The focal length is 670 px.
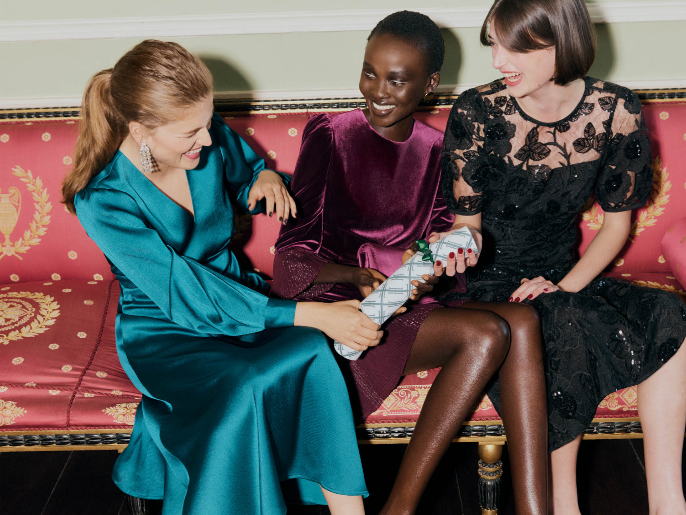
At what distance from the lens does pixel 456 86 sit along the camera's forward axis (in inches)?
90.9

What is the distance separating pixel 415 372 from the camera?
171cm

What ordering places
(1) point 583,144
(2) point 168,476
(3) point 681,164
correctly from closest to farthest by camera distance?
(2) point 168,476 → (1) point 583,144 → (3) point 681,164

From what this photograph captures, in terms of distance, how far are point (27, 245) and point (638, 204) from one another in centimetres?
186

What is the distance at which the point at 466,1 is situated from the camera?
7.26ft

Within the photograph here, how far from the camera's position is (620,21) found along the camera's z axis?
2252 millimetres

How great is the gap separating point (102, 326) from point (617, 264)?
1655 millimetres

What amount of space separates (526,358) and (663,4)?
4.66ft

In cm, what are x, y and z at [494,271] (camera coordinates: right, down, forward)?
(44, 4, 191)

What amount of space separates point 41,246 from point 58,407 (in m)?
0.68

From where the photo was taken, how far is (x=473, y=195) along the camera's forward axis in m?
1.83

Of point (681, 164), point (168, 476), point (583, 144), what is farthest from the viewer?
point (681, 164)

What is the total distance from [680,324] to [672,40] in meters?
1.19

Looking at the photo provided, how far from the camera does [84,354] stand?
181 centimetres

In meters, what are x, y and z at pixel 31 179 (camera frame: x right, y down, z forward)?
(-0.99, -0.25, 2.11)

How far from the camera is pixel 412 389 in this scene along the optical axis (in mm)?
1692

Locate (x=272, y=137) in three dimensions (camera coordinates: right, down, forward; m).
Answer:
(-0.23, -0.39, 2.16)

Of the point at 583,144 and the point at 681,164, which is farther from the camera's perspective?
the point at 681,164

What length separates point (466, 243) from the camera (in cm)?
157

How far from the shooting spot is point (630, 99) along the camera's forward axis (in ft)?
5.97

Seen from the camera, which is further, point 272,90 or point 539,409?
point 272,90

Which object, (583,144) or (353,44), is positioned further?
(353,44)

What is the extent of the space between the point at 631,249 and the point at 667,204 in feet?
0.60
